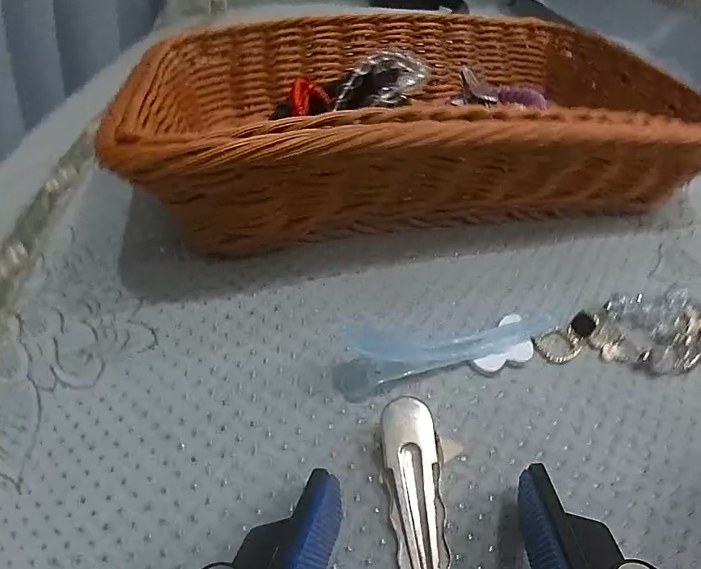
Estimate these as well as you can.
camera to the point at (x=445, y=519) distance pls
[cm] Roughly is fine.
About 12 cm.

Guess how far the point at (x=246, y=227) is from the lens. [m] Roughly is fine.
Roughly 0.18 m.

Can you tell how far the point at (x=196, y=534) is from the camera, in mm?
Roughly 114 mm.

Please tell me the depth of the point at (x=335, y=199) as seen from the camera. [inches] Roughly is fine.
Close to 7 in.

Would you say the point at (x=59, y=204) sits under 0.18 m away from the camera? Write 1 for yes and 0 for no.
0

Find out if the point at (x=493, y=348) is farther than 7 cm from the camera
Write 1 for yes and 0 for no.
1

